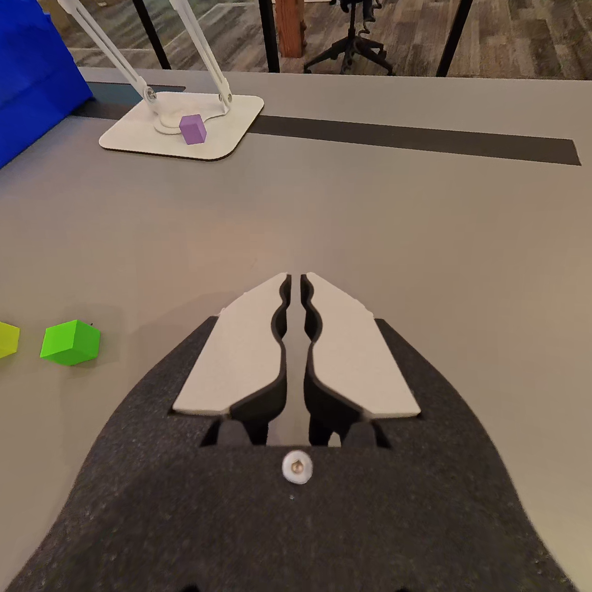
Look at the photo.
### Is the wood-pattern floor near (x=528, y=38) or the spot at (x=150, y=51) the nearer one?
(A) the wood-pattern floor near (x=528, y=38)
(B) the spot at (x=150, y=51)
(A) the wood-pattern floor near (x=528, y=38)

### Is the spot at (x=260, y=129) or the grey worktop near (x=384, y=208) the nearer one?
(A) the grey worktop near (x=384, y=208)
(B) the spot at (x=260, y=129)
(A) the grey worktop near (x=384, y=208)

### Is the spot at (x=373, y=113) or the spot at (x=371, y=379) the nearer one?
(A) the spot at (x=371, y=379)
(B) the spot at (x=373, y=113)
(A) the spot at (x=371, y=379)

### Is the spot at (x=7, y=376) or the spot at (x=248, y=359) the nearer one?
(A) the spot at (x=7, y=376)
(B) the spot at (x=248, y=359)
(B) the spot at (x=248, y=359)

